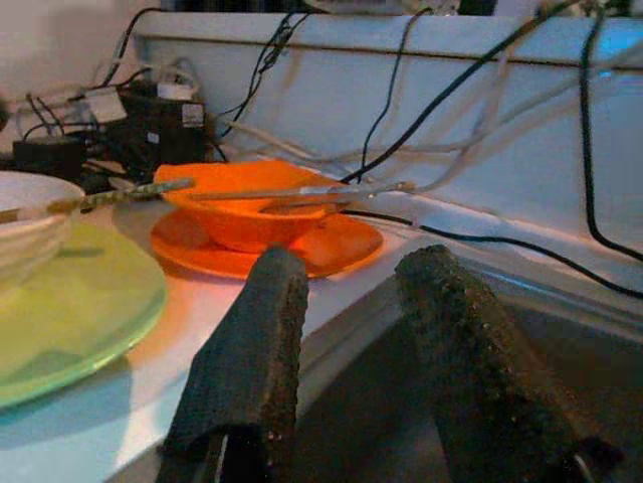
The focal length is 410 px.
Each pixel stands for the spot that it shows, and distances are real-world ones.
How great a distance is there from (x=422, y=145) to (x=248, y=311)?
16.86 inches

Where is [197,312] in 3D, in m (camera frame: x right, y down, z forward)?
(-0.087, 0.053, 0.286)

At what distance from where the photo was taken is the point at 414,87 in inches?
17.65

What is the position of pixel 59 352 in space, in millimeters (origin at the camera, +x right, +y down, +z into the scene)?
(-145, 64, 224)

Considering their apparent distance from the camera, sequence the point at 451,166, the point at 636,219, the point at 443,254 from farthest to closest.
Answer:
the point at 451,166 → the point at 636,219 → the point at 443,254

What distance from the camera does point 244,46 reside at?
1.946ft

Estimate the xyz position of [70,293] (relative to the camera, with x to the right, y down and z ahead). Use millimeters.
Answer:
(-174, 39, 281)

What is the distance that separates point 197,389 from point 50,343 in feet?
0.729

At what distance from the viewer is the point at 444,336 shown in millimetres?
75

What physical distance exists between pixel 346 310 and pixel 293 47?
0.386 metres

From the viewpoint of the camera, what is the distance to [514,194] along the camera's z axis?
1.378 feet

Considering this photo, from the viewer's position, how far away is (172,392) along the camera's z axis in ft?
0.706

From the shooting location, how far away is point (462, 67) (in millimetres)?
410

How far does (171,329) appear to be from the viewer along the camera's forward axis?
26.4 centimetres

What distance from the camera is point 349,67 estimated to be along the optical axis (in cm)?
49.3

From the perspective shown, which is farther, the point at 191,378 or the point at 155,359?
the point at 155,359

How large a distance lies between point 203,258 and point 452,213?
0.905 feet

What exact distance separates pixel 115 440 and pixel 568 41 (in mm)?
434

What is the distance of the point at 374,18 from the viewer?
0.448 meters

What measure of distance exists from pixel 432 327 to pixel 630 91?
1.236 ft

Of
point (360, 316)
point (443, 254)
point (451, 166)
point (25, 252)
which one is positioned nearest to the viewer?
point (443, 254)

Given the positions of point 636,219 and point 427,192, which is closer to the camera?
point 636,219

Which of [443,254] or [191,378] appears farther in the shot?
[443,254]
